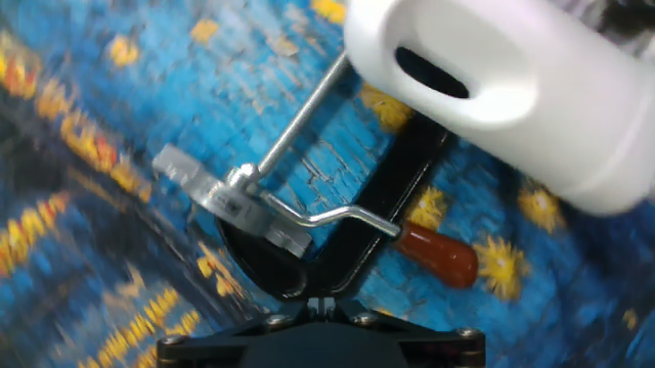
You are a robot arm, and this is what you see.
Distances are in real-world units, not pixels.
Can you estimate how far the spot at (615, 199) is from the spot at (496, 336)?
6.4 inches

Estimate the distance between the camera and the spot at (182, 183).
13.7 inches

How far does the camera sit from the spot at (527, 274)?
17.5 inches

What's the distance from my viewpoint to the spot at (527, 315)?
17.4 inches

